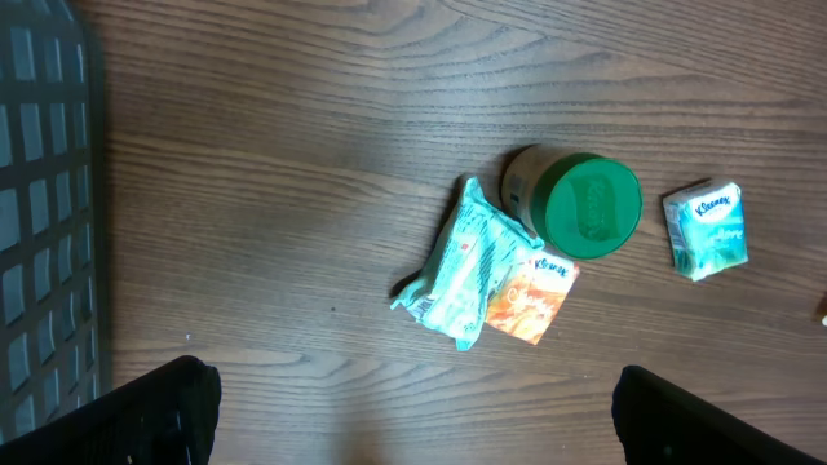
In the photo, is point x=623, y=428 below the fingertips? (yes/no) yes
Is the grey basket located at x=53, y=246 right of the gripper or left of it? left
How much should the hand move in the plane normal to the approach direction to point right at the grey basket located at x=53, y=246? left by 19.1 cm, then down by 3.1 cm
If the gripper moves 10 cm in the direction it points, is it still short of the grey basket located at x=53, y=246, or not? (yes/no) yes
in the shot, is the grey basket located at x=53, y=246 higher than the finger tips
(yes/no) yes
